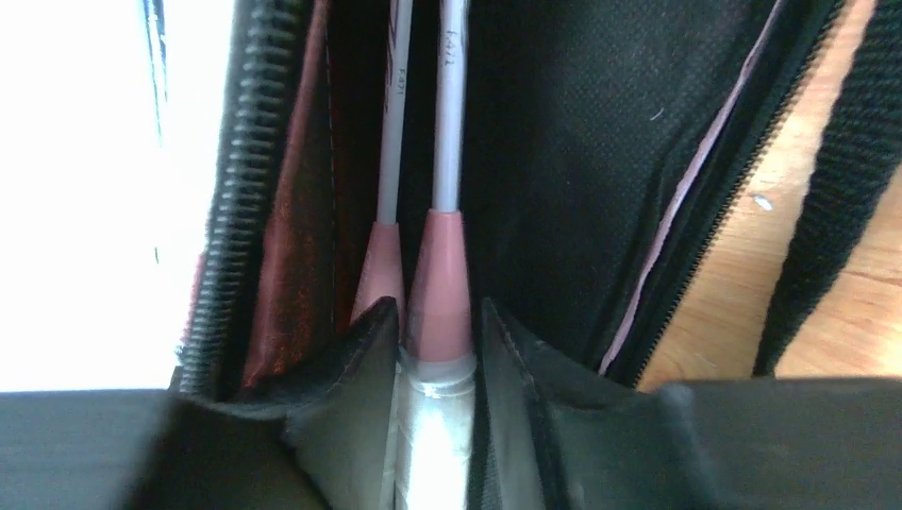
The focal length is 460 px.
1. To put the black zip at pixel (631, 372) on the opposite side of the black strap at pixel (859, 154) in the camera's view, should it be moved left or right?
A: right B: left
A
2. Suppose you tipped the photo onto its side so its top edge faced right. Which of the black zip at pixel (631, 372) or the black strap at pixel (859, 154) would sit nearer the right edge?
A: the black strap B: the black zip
A
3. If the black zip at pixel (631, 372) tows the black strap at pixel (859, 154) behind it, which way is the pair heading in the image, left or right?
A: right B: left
B
